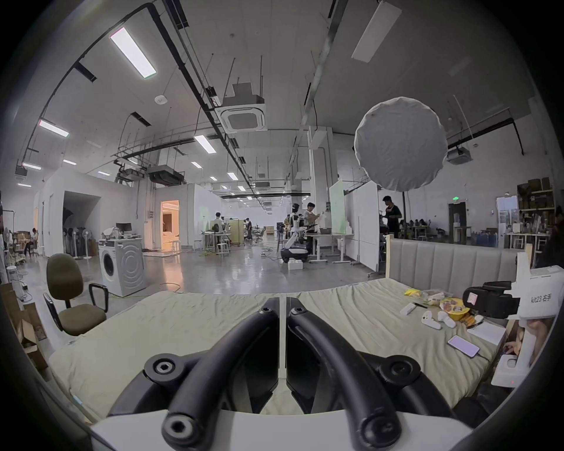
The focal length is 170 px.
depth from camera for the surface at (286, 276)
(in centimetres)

Roughly 320.3 cm

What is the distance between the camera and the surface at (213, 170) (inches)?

Roughly 294.0 in

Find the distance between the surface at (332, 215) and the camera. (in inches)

Roughly 186.9 in

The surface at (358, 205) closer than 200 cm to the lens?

No

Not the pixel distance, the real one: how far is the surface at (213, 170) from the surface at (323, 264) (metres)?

Roughly 6.686 m

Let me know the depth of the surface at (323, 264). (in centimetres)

Roughly 396.9 cm

